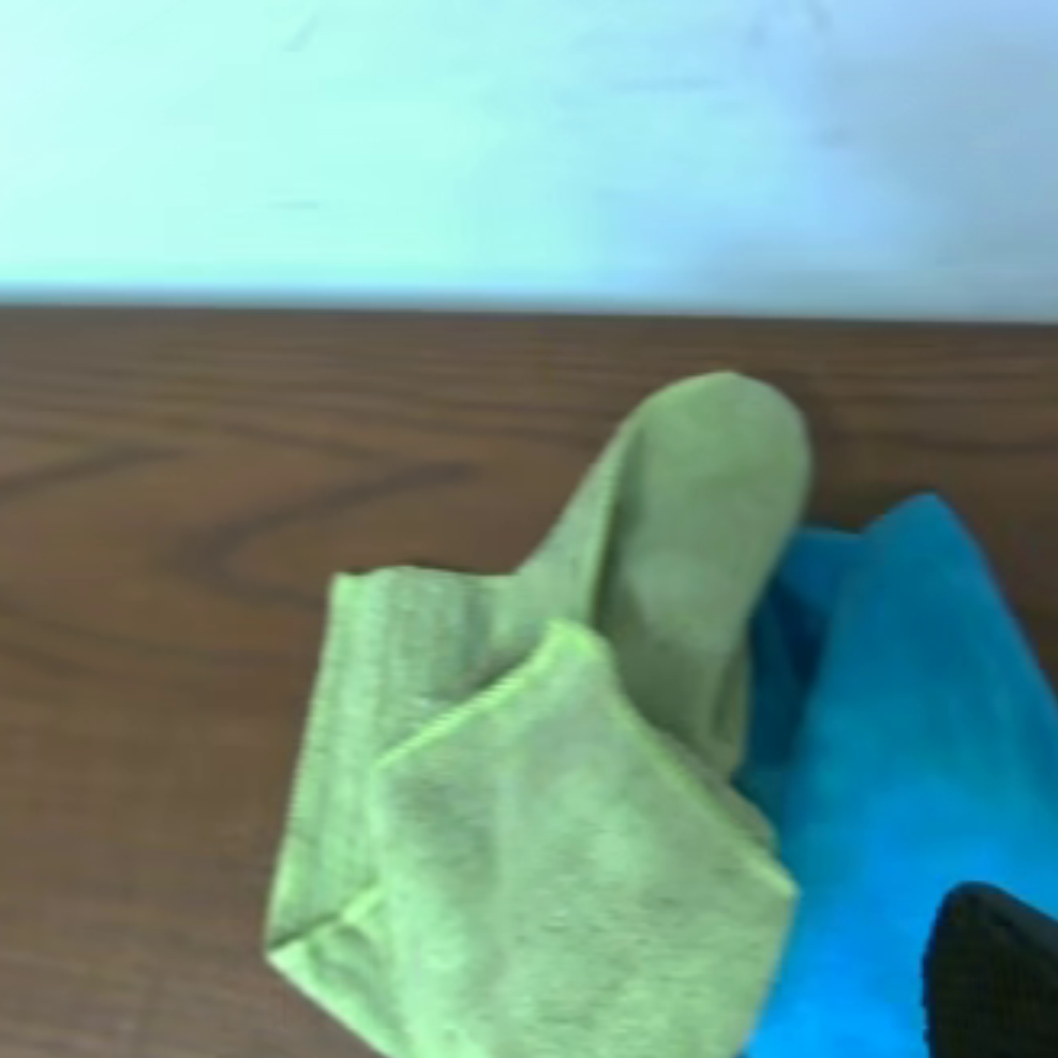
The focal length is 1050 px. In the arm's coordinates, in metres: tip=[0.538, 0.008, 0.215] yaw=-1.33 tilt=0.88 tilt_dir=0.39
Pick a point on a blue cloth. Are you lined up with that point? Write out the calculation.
Blue cloth: at (911, 773)
Where the gripper would land, going straight down: (528, 1016)
Gap right in the image ≈ 0.093 m
Gap up in the image ≈ 0.054 m
Image right, in the arm's axes = (cos(yaw), sin(yaw)) = (cos(-1.33), sin(-1.33)) = (0.238, -0.971)
Image up, in the arm's axes = (-sin(yaw), cos(yaw)) = (0.971, 0.238)
Move = gap right × image right + gap up × image up = 0.093 × (0.238, -0.971) + 0.054 × (0.971, 0.238) = (0.075, -0.077) m
Goal = tip + move = (0.538, 0.008) + (0.075, -0.077) = (0.613, -0.069) m
Length of the move = √(0.075² + (-0.077)²) = 0.107 m
Lined up (within 0.02 m)? 0.107 ≥ 0.02, so no
